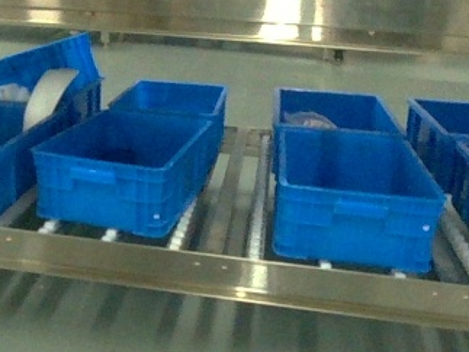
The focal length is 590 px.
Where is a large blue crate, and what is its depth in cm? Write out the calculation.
Location: (356, 201)
Edges: (276, 191), (442, 207)
Size in pixels = sqrt((442 - 276)^2 + (207 - 191)^2) = 167 px
Actual size: about 32.6 cm
Distance from the camera = focal length * actual size / size in pixels = 590 * 32.6 / 167 = 115.2 cm
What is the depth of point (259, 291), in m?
1.040
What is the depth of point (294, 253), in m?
1.181
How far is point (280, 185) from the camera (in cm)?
119.2
